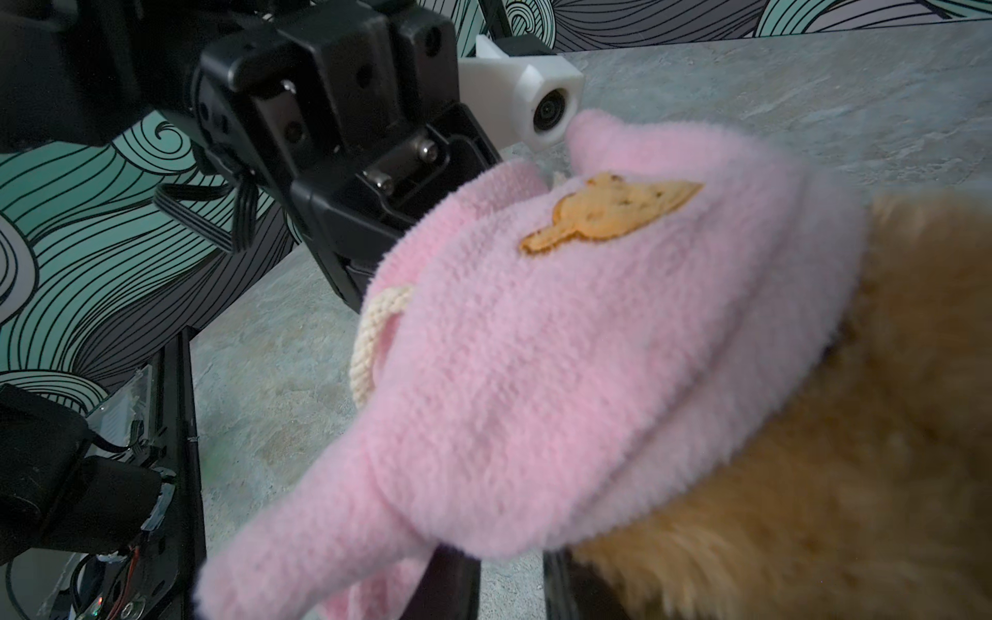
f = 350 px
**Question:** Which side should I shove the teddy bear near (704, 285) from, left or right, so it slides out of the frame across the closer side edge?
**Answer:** Left

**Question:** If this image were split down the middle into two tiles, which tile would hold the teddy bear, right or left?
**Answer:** Right

